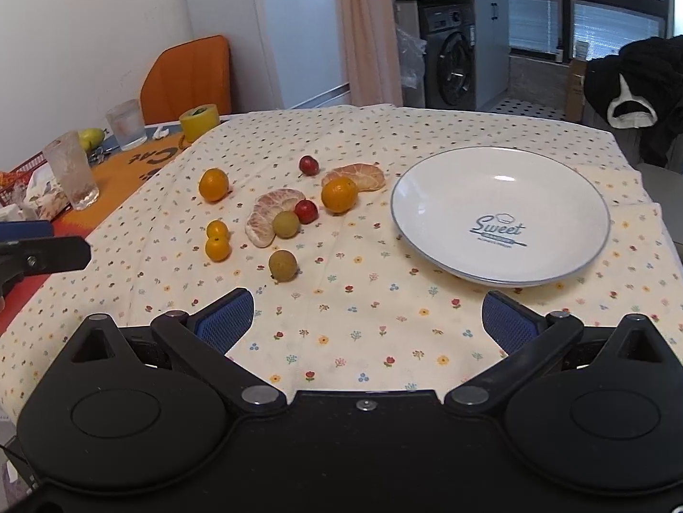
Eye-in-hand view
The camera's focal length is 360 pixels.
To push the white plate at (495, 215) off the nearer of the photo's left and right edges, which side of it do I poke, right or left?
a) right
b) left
b) left
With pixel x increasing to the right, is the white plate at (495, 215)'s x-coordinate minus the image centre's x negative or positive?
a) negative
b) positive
b) positive
